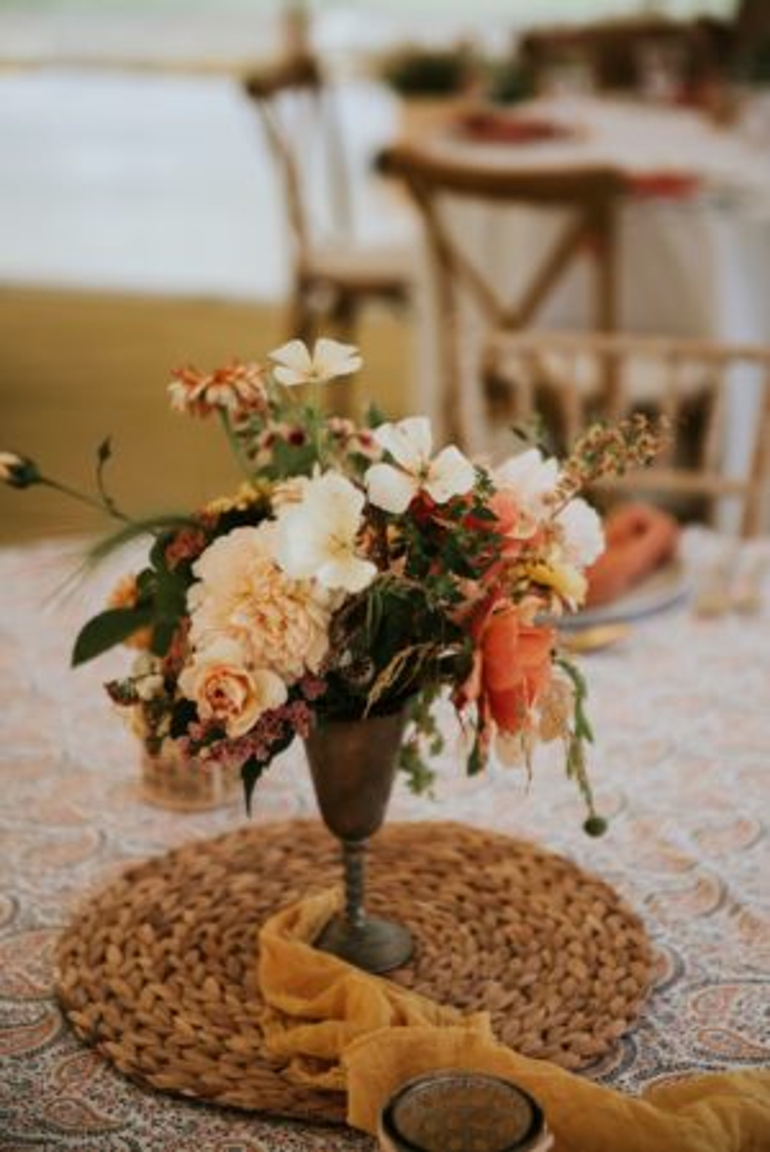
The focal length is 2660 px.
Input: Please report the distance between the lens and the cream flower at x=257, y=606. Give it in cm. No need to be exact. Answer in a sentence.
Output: By my estimate, the cream flower at x=257, y=606 is 176 centimeters from the camera.
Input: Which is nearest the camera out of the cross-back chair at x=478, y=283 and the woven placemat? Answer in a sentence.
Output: For the cross-back chair at x=478, y=283 versus the woven placemat, closer to the camera is the woven placemat.
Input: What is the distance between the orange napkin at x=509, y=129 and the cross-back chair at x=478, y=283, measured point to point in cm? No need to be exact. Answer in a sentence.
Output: The actual distance between the orange napkin at x=509, y=129 and the cross-back chair at x=478, y=283 is close to 62 centimeters.
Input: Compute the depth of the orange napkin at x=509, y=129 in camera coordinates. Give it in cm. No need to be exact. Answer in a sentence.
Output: From the viewpoint of this photo, the orange napkin at x=509, y=129 is 431 centimeters away.
